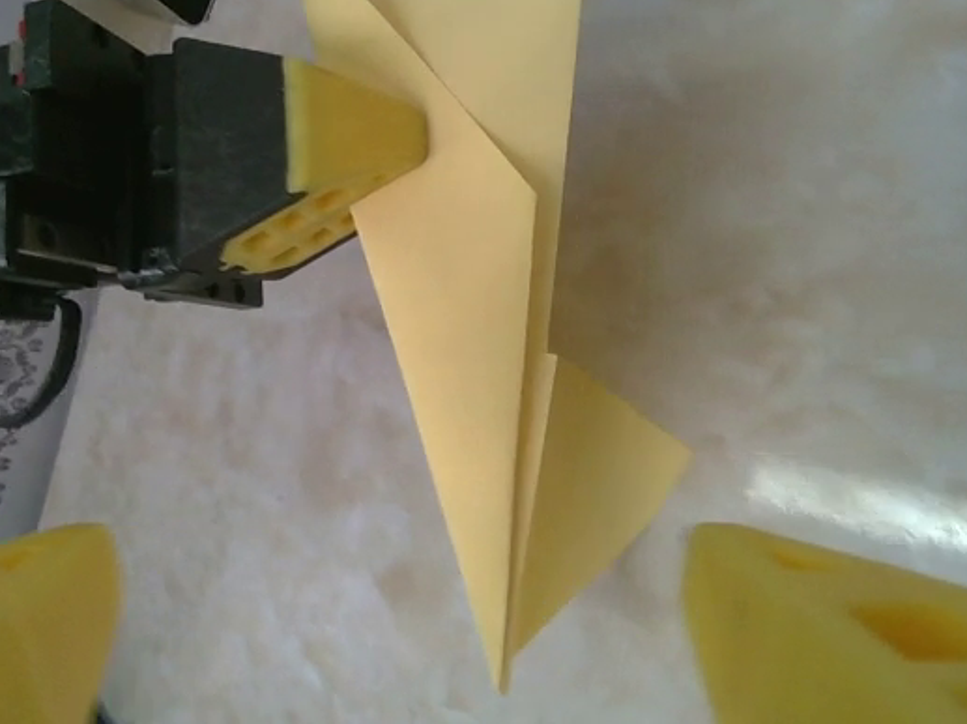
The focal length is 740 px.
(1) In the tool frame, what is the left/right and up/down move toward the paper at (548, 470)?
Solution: 36 millimetres right; 45 millimetres down
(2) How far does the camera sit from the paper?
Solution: 176 millimetres
